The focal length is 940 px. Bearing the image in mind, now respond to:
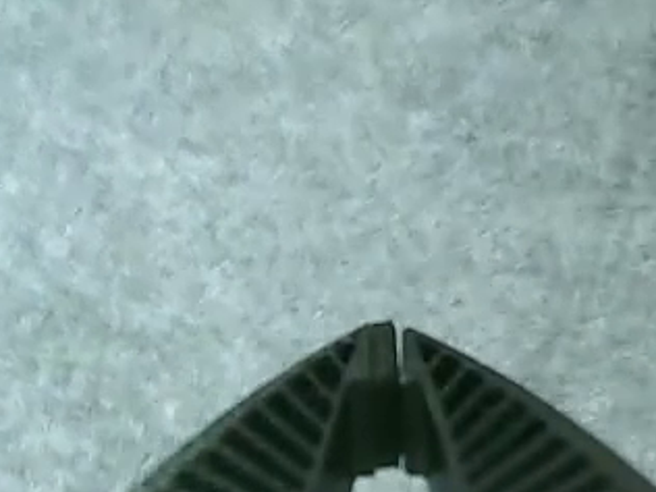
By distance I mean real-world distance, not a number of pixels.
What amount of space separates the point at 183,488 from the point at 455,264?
0.575 feet

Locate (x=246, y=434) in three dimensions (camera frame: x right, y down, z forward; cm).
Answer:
(-0.9, 2.1, 10.9)

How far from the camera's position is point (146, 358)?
0.30m

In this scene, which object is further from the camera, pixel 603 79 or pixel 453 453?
pixel 603 79

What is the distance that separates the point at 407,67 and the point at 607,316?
91mm

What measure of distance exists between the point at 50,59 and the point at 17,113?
0.02 meters

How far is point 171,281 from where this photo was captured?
294 mm

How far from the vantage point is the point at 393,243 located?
0.27 meters

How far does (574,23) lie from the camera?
255mm

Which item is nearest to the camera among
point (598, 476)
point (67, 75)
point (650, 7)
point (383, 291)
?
point (598, 476)

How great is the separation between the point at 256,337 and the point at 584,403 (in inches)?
3.87

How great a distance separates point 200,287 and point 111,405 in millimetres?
46

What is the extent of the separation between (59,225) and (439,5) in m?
0.14

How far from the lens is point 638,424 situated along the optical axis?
0.828 ft

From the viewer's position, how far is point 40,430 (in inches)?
12.14

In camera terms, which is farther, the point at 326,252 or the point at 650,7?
the point at 326,252

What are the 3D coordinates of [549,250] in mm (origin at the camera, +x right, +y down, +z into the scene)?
(62, 1, 259)

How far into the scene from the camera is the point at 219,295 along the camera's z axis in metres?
0.29

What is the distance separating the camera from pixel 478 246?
26.5 cm

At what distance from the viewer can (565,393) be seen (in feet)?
0.85

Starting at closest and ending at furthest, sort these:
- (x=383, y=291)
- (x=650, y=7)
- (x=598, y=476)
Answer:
(x=598, y=476)
(x=650, y=7)
(x=383, y=291)

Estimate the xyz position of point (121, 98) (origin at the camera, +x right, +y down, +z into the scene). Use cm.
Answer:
(-6.3, -4.6, 29.7)

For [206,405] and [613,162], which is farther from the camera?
[206,405]
